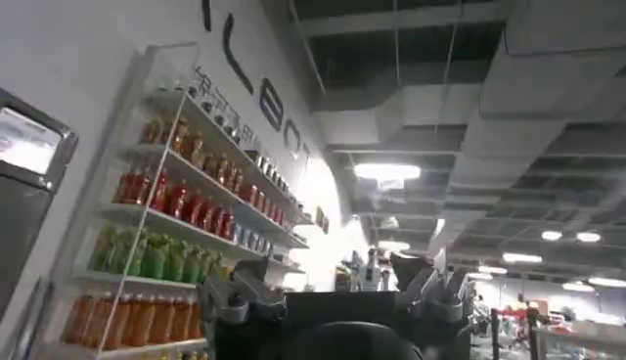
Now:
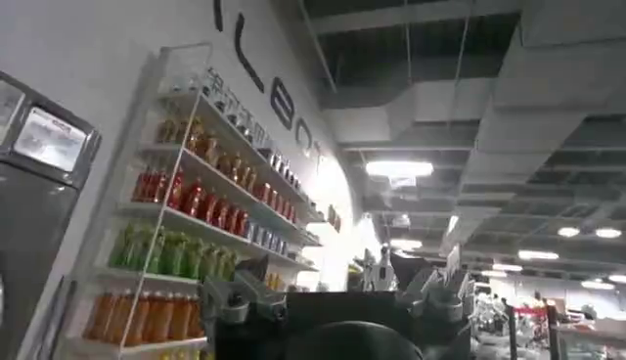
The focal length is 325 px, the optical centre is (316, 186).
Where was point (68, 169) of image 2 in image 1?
[41, 172]
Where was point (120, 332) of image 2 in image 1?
[100, 335]
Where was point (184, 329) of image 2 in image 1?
[167, 332]
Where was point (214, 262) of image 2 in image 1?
[199, 265]
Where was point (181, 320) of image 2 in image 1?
[164, 323]
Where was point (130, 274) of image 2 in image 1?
[111, 276]
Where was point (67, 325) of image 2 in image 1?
[43, 328]
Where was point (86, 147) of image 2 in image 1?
[61, 149]
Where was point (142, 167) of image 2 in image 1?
[125, 168]
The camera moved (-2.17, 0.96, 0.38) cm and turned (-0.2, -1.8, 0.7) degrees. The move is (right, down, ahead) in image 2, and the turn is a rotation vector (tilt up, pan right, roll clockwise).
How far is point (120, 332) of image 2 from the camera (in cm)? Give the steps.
Match in image 1: (100, 335)
Lens distortion: small
With the camera's turn undone = (100, 335) rotated by (0.2, 1.8, -0.7) degrees = (117, 333)
Parallax in x = 117 - 120 = -3 px, too small to triangulate
Estimated depth ≈ 136.4 cm
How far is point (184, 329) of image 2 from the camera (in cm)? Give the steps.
Match in image 1: (167, 332)
Lens distortion: small
With the camera's turn undone = (167, 332) rotated by (0.2, 1.8, -0.7) degrees = (181, 330)
Parallax in x = 181 - 184 = -3 px, too small to triangulate
Estimated depth ≈ 172.2 cm
